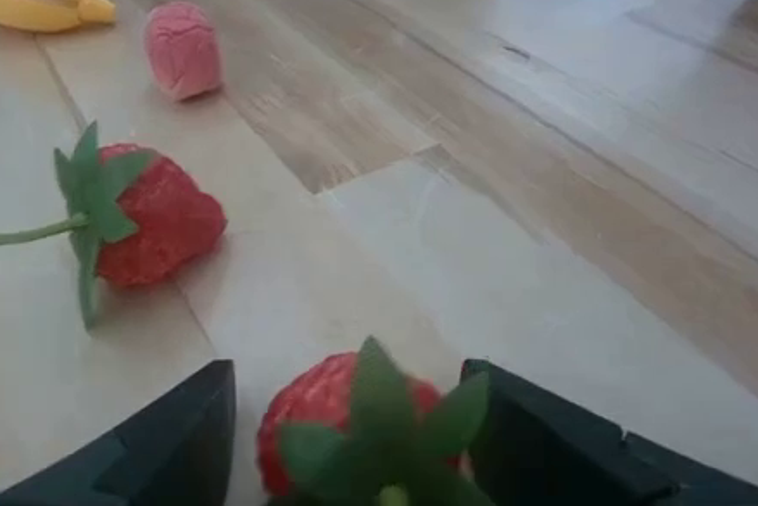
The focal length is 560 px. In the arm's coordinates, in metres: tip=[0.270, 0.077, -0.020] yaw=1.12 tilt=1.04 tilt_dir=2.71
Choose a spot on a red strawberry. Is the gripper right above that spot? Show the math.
Red strawberry: pixel (347, 427)
Where the gripper would land: (351, 396)
Offset right in the image ≈ -0.002 m
Offset up in the image ≈ -0.020 m
Image right, in the arm's axes = (cos(yaw), sin(yaw)) = (cos(1.12), sin(1.12)) = (0.436, 0.900)
Image up, in the arm's axes = (-sin(yaw), cos(yaw)) = (-0.900, 0.436)
Move = offset right · image right + offset up · image up = -0.002 · (0.436, 0.900) + (-0.020) · (-0.900, 0.436) = (0.017, -0.011) m
Goal = tip + move = (0.270, 0.077) + (0.017, -0.011) = (0.287, 0.066) m
Distance to move = √(0.017² + (-0.011)²) = 0.02025 m
Lined up (within 0.02 m)? 0.02025 ≥ 0.02, so no
